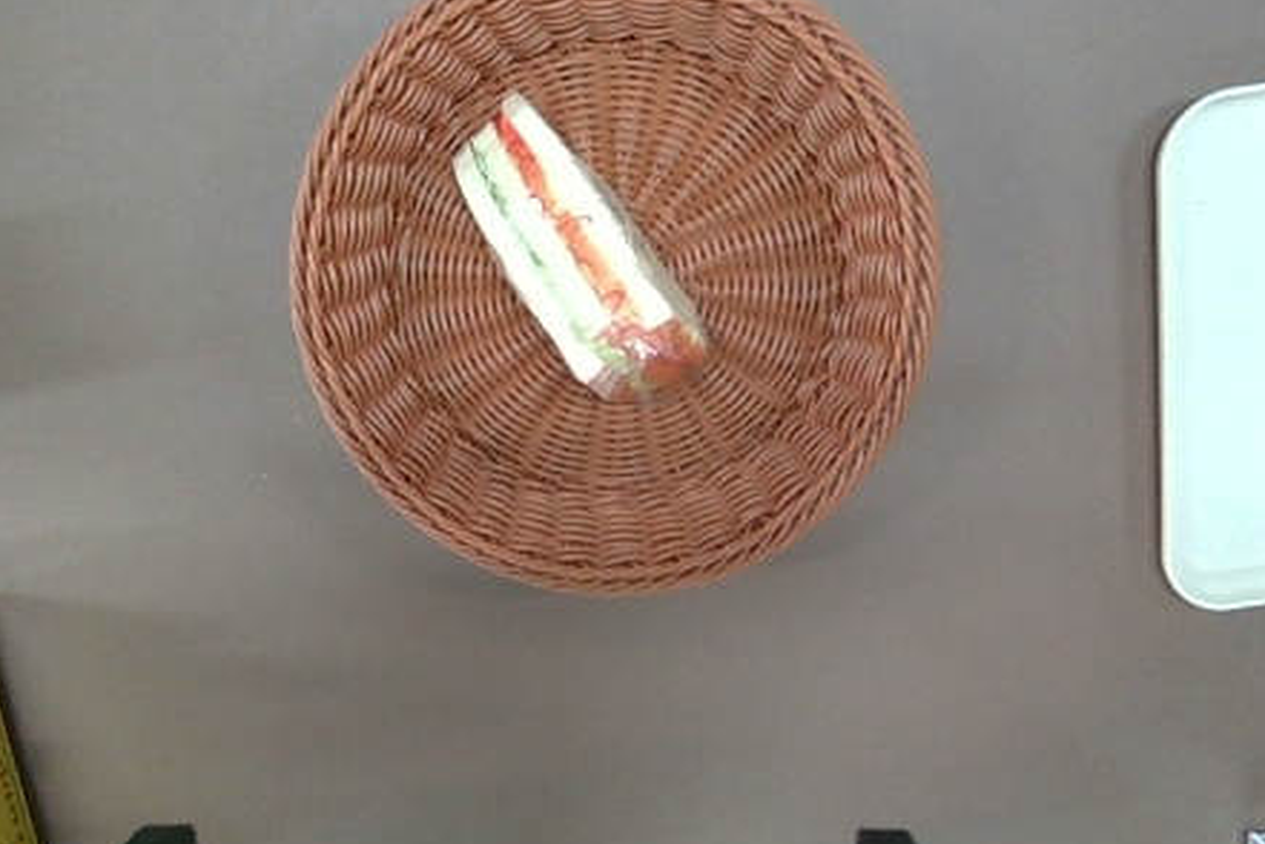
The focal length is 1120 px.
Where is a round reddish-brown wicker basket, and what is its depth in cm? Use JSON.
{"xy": [709, 93], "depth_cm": 51.7}
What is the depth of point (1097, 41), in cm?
52.4
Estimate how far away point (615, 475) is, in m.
0.570
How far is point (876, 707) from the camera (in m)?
0.621
